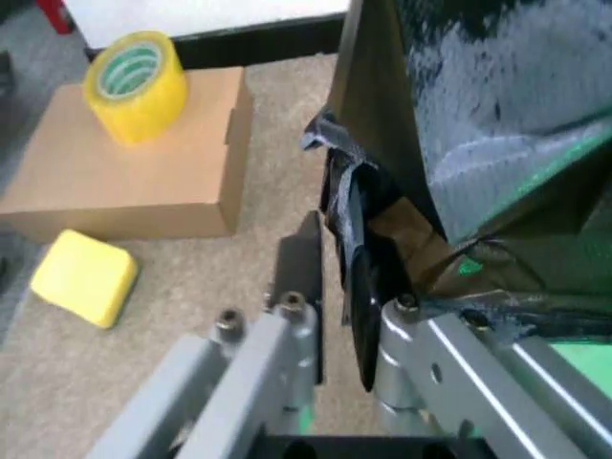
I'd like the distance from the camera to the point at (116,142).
Approximately 40.5 cm.
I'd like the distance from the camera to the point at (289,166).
Approximately 43.0 cm.
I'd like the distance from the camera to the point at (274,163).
Approximately 43.6 cm.
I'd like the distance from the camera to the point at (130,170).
Approximately 38.2 cm.
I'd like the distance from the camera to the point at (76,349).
Approximately 34.8 cm.
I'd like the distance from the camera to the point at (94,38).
Approximately 50.9 cm.
